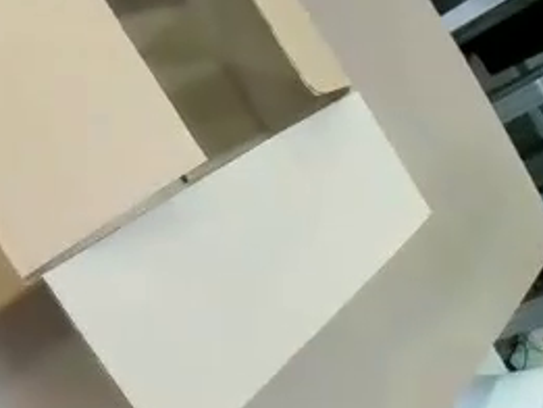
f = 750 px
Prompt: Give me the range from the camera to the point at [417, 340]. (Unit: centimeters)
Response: That's 72.6 centimeters.

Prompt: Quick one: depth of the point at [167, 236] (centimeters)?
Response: Roughly 43.1 centimeters.

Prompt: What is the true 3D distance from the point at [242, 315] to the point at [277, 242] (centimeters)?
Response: Roughly 6.5 centimeters in a straight line.

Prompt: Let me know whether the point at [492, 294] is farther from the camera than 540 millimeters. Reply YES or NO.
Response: YES.

